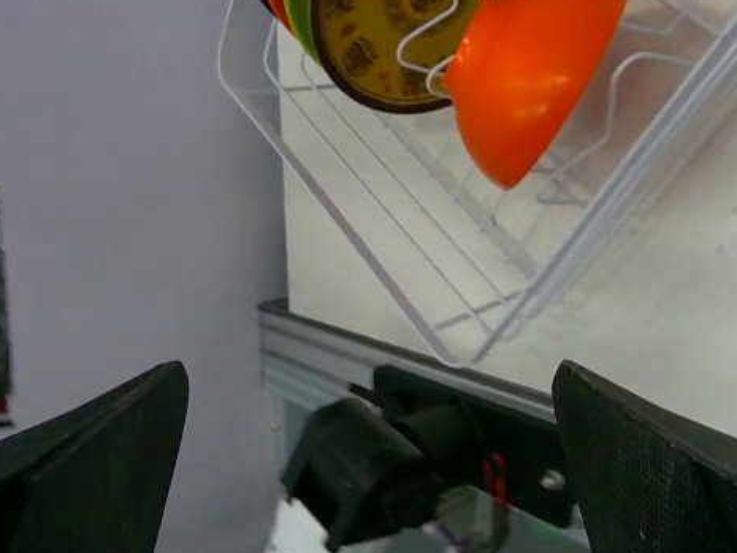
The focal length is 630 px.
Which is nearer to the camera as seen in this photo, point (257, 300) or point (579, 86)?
point (579, 86)

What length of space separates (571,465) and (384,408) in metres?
0.400

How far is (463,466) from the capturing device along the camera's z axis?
432 millimetres

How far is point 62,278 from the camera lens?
0.544 meters

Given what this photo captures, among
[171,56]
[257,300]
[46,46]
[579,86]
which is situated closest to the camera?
[579,86]

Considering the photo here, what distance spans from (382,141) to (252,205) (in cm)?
20.7

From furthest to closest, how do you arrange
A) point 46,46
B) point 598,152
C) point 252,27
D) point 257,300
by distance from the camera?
point 257,300 > point 252,27 > point 46,46 > point 598,152

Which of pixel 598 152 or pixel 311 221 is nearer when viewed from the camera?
pixel 598 152

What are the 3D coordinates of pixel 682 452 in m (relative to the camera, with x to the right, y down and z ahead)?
(0.047, 0.026, 0.091)

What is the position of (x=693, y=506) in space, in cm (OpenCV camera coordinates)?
(4.4, 3.1, 8.3)

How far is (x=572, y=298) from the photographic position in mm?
397

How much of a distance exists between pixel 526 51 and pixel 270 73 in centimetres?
40.0

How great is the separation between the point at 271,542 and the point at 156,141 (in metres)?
0.377

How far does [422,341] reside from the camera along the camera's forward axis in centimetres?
50.8

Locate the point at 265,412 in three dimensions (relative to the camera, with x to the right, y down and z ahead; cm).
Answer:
(-11.9, 15.7, 71.7)

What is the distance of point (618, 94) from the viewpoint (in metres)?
0.357

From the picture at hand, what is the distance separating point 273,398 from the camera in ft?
2.304

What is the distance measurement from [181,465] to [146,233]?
9.76 inches

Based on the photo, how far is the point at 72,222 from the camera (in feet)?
1.785

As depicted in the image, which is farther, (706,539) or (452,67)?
(452,67)

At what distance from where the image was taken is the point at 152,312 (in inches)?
23.89

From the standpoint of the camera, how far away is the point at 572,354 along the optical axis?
403mm

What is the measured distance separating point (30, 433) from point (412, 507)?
0.306 meters
